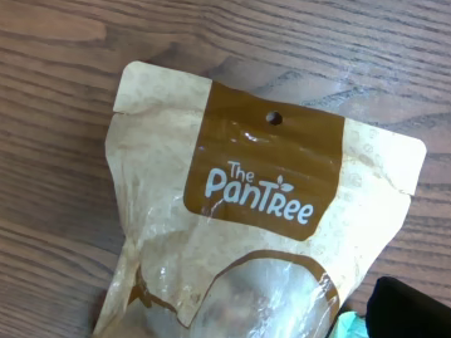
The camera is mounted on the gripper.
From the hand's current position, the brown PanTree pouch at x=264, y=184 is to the right.
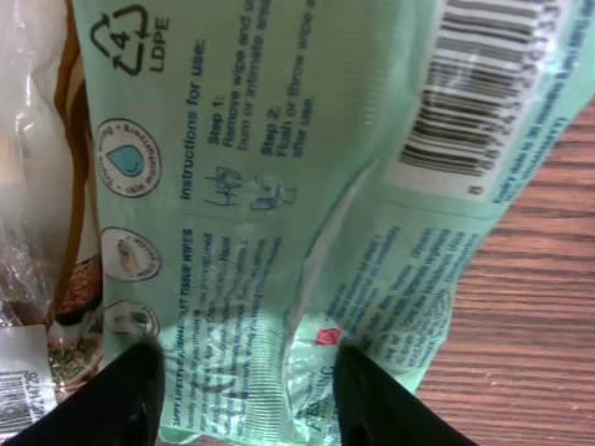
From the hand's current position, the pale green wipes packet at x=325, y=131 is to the right.
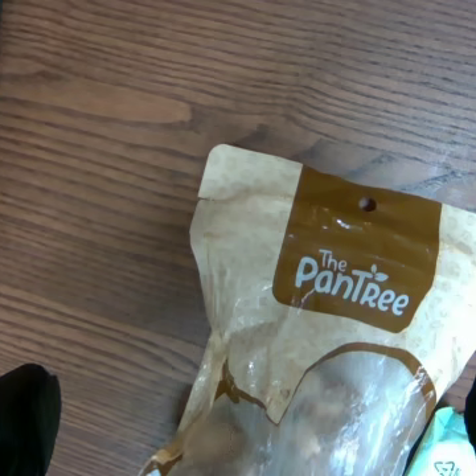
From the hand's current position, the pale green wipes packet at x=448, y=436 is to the right.
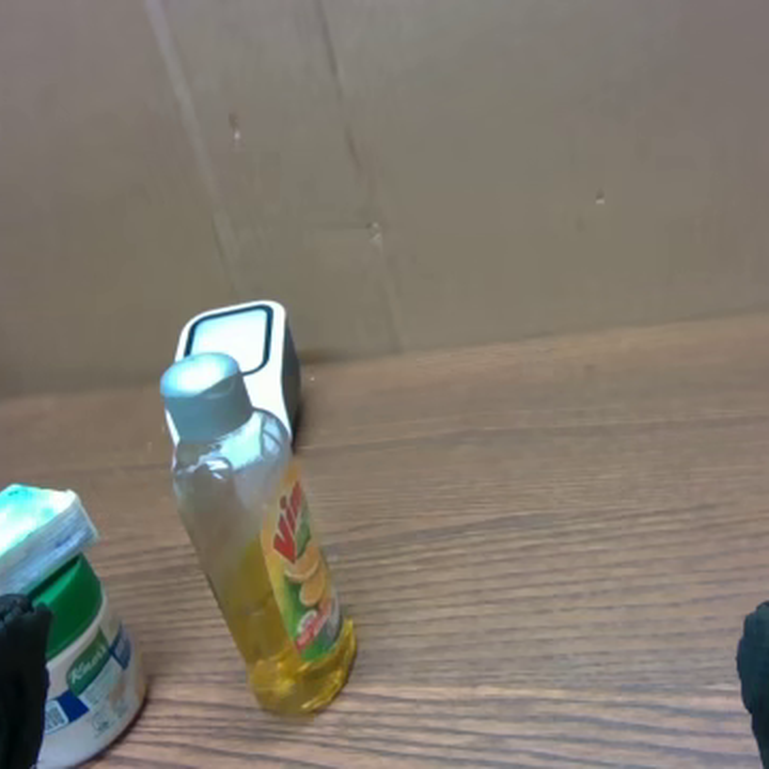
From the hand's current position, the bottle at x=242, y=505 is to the left.
